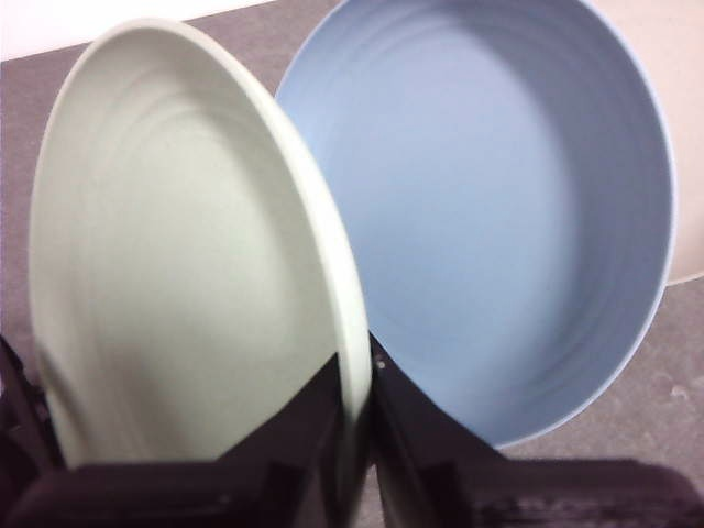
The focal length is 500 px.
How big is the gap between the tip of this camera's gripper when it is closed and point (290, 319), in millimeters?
38

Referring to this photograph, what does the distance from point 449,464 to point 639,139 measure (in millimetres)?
136

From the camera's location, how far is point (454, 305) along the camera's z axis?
0.222 metres

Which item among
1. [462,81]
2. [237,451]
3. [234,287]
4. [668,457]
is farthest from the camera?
[668,457]

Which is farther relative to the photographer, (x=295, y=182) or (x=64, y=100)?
(x=64, y=100)

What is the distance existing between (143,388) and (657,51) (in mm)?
329

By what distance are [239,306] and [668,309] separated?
0.300 metres

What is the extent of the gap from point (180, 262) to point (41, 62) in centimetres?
35.9

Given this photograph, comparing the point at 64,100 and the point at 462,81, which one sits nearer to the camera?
the point at 64,100

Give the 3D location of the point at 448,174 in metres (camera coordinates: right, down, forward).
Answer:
(0.039, -0.041, 0.223)

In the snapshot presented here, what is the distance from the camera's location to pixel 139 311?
198 mm

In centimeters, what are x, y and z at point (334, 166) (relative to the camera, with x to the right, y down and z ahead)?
(-1.3, -5.1, 25.7)

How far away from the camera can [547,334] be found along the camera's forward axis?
0.610 feet

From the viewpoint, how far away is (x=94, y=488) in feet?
0.177

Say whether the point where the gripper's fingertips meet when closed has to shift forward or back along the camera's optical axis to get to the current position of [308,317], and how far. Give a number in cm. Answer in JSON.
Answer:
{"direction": "forward", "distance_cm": 2.3}

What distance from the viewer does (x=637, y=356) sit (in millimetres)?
311

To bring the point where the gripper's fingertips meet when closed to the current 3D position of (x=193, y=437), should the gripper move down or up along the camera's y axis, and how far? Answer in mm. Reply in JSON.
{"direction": "down", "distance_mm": 34}

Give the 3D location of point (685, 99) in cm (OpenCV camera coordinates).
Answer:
(18.7, -9.5, 28.8)

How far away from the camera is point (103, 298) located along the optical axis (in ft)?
0.689

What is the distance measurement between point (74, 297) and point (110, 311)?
0.068 ft

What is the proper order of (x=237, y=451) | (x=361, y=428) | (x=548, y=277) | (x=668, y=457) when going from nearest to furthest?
(x=237, y=451) → (x=361, y=428) → (x=548, y=277) → (x=668, y=457)

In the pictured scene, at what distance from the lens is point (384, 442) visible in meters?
0.103

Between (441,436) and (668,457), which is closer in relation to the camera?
(441,436)

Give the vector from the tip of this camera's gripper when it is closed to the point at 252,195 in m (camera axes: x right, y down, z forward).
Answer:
(-0.034, -0.051, 0.031)

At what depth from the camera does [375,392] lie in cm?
10.8

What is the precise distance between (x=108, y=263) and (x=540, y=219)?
0.571ft

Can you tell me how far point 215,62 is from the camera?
12.8cm
